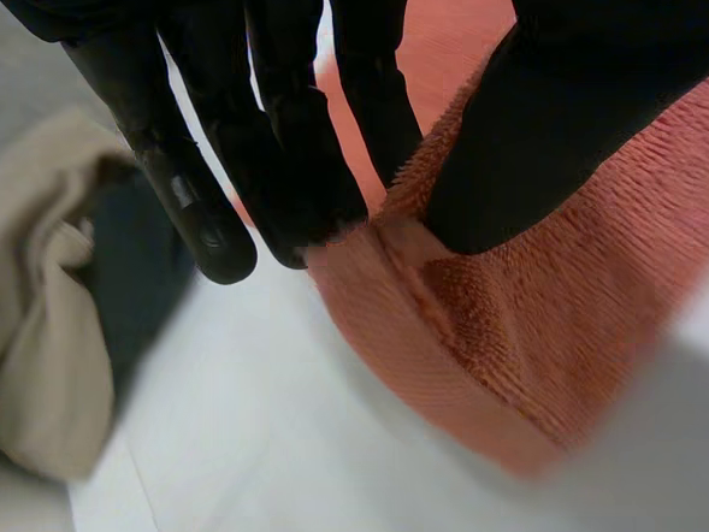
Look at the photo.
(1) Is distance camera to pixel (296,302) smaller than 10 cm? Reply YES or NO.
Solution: NO.
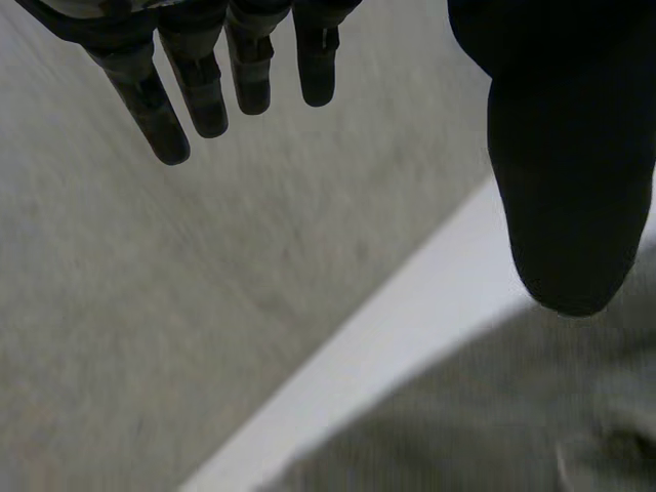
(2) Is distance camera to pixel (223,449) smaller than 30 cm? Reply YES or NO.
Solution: NO.
